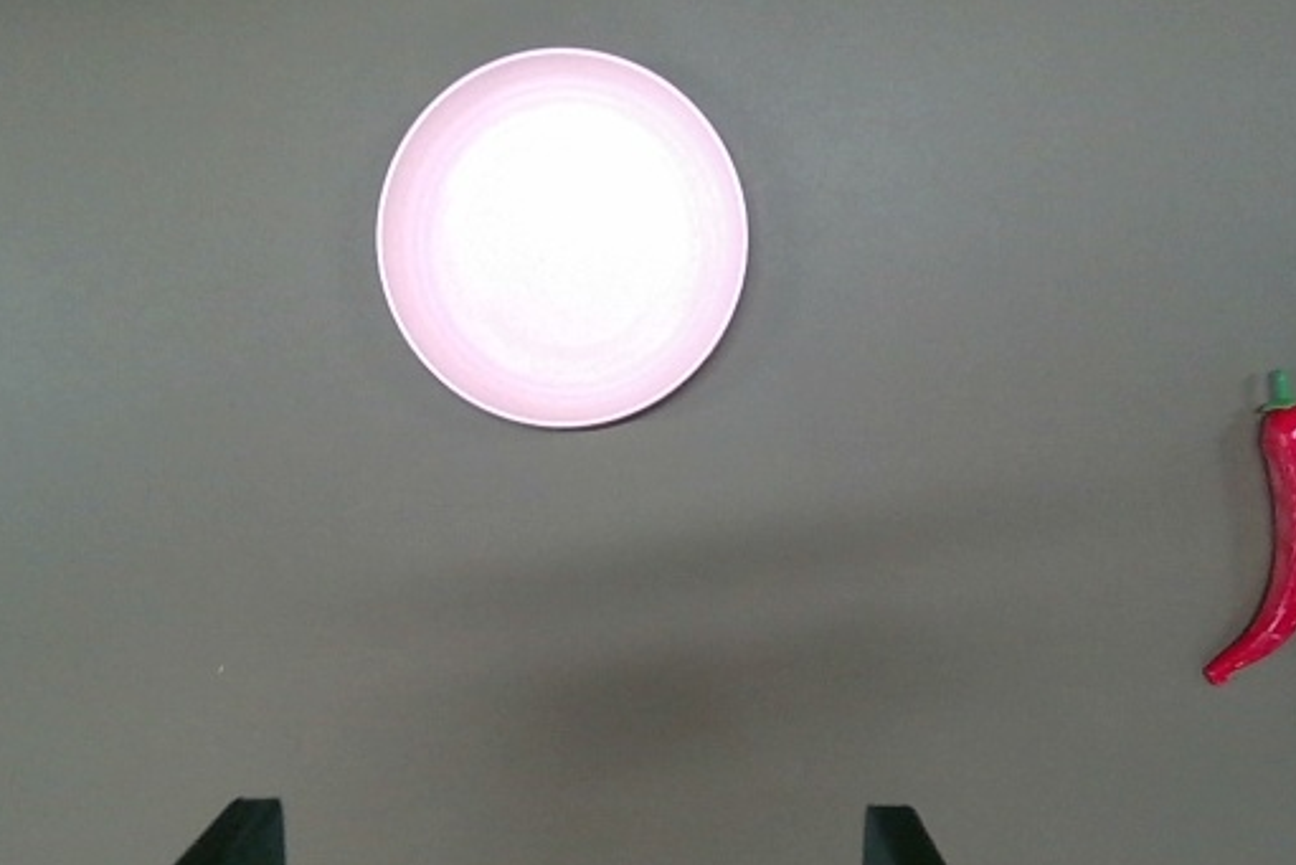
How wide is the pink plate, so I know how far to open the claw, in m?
0.199m
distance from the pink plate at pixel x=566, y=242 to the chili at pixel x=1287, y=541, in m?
0.423m
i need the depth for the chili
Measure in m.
0.529m
